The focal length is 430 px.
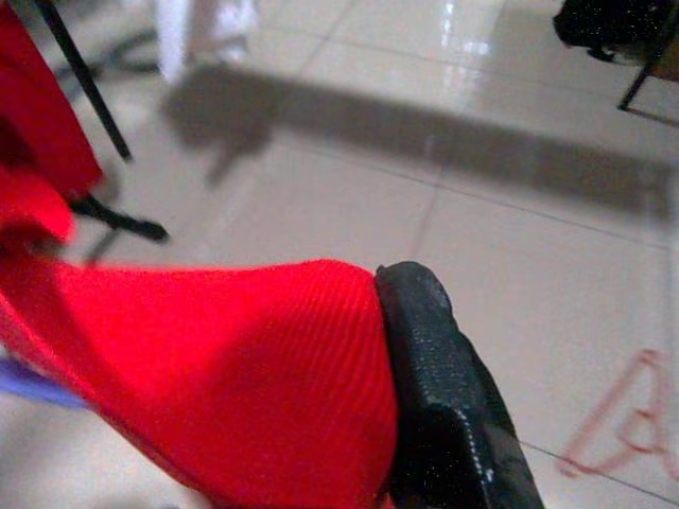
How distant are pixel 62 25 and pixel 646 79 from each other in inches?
55.79

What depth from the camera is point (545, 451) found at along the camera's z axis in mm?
745

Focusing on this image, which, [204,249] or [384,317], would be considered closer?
[384,317]

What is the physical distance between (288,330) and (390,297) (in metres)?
0.017

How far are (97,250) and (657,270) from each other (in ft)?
4.071

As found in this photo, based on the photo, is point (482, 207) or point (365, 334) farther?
point (482, 207)

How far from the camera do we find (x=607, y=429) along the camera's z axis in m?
0.760

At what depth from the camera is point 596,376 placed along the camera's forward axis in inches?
31.75

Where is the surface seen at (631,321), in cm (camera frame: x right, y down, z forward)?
(60.0, 15.3, 85.5)

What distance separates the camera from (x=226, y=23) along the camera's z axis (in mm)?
691

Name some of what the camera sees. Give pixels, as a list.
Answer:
- red cloth [233,370]

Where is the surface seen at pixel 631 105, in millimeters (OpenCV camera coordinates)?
(826, -397, 1181)

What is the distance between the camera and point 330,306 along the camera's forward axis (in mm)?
70

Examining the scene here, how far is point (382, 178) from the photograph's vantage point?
41.44 inches

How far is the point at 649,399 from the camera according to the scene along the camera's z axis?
0.785 meters

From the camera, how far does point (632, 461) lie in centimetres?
73.4

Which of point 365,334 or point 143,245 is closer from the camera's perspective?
point 365,334

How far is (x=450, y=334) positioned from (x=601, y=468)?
2.895 ft
